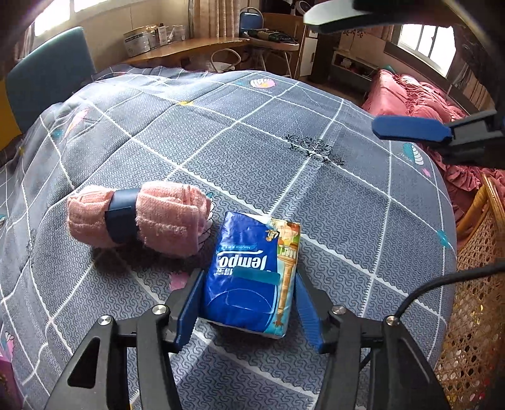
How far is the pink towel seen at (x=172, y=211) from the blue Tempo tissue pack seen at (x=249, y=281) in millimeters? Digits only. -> 65
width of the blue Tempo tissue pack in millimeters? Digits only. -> 49
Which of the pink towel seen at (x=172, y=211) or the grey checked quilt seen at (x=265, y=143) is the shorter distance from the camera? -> pink towel
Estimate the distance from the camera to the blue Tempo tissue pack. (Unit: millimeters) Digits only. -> 102
